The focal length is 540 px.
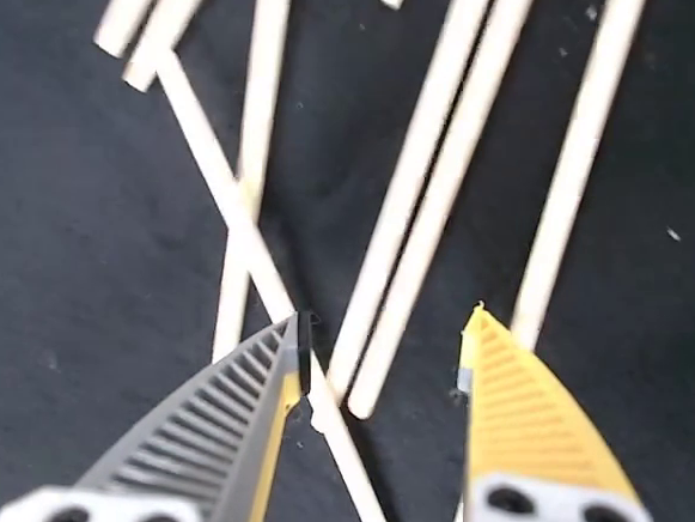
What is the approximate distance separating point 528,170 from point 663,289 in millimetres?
40

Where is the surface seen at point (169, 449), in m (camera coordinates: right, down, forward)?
(-0.028, 0.029, 0.085)

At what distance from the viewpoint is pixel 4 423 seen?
0.178 meters

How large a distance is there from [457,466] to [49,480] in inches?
5.20

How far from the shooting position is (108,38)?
14.1cm

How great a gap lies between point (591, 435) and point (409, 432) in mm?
64

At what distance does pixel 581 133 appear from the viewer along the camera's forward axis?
0.120m

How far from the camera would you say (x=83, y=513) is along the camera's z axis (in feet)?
0.232

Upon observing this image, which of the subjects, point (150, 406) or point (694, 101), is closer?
point (694, 101)

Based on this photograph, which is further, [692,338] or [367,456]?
[367,456]

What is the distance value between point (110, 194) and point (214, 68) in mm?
47

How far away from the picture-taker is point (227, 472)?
82 mm

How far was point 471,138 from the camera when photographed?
125 mm

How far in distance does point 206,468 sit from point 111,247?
93mm

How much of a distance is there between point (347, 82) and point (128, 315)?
0.300 ft

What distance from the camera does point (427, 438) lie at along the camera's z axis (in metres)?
0.144

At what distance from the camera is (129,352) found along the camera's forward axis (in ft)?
0.527

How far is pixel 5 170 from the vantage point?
0.517ft

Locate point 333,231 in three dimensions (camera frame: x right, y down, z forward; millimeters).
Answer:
(-4, -7, 139)

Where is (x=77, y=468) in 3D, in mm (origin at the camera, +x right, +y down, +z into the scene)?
(-87, 66, 175)

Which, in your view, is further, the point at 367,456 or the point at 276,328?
the point at 367,456
